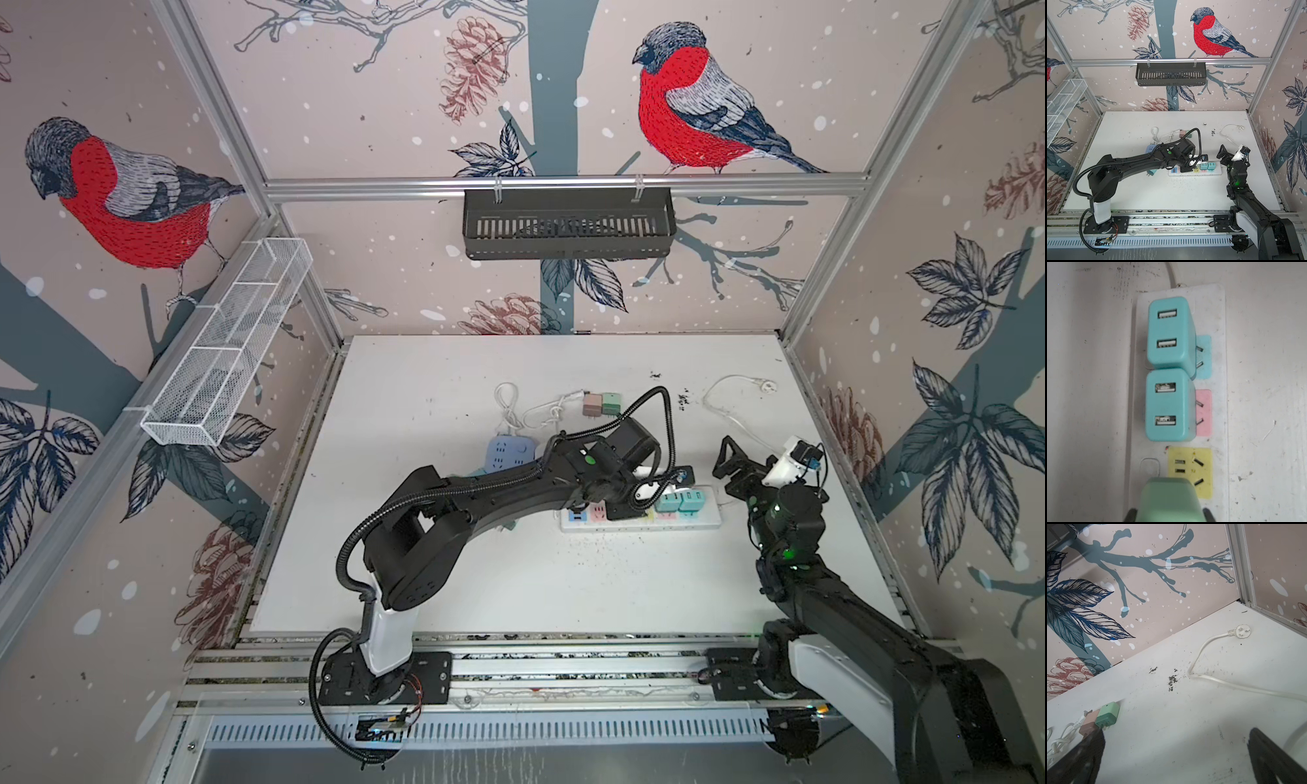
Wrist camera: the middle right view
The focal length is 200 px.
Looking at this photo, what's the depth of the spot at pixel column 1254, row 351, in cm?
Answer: Roughly 18.9 centimeters
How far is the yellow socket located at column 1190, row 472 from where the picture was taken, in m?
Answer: Roughly 0.153 meters
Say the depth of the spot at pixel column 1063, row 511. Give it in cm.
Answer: Roughly 19.9 centimeters
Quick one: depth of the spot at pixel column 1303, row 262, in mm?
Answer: Roughly 193 millimeters
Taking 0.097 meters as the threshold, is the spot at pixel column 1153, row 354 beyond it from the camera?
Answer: Yes
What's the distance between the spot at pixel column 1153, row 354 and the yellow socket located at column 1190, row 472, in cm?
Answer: Roughly 8.7 centimeters
